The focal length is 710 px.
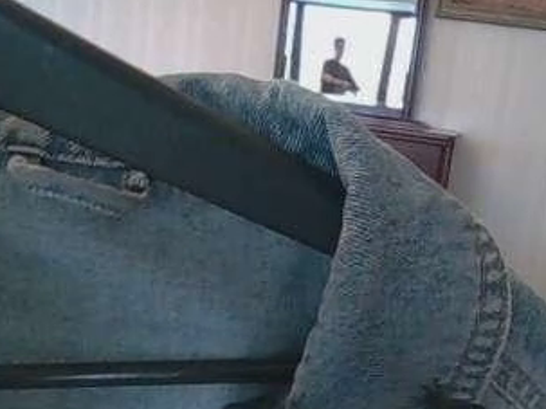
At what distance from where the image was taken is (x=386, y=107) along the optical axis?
3.486m

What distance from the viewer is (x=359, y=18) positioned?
3.461 m

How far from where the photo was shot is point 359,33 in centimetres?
347.0

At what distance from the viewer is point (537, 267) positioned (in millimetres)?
3422

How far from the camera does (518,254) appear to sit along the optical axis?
340.8 centimetres

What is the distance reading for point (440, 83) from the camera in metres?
3.422

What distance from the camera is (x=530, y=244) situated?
3419 millimetres

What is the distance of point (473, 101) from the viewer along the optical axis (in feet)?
11.139

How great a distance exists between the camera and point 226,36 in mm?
3679

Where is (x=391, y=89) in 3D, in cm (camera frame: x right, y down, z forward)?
(58.4, -56.1, 346.5)
